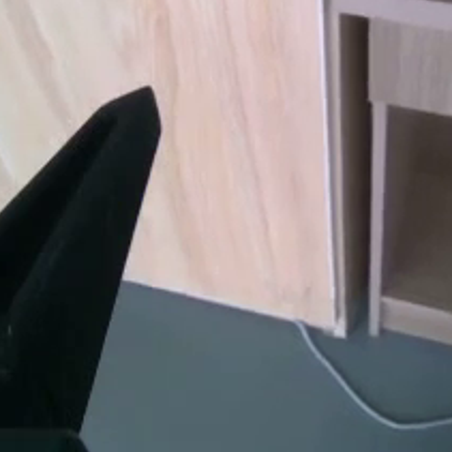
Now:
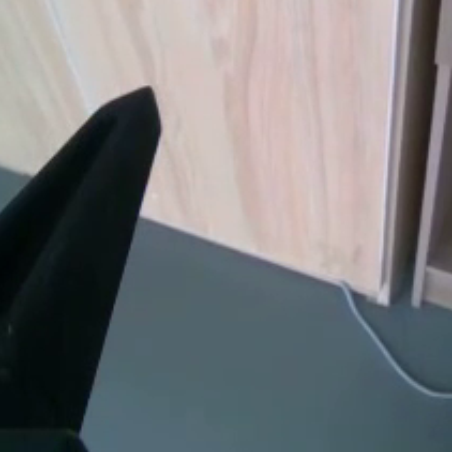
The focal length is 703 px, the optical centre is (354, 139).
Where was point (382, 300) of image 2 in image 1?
[339, 333]
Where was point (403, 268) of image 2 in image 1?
[357, 300]
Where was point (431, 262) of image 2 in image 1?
[385, 292]
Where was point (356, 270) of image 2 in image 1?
[309, 306]
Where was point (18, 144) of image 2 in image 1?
out of view
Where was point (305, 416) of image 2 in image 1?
out of view
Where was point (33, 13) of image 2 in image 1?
out of view
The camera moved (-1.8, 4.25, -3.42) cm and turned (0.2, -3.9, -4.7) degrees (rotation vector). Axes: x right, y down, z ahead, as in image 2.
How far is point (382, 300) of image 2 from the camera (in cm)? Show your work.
Same point in image 1: (339, 333)
Lens distortion: small
Corrected for the turn = (339, 333) rotated by (-0.2, 3.9, 4.7) degrees = (371, 336)
Parallax in y = 336 - 300 = 36 px
Pixels from centre = 336 - 139 = 197 px
Depth = (focal length * move down - pixels from centre * move ahead) / parallax = (703 * 4.25 - 197 * (-3.42)) / 36 = (2987.75 - (-673.74)) / 36 = 3661.49 / 36 = 101.7 cm
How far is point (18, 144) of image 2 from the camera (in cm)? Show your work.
Same point in image 1: out of view, so can't triangulate
Depth ~ 104.8 cm
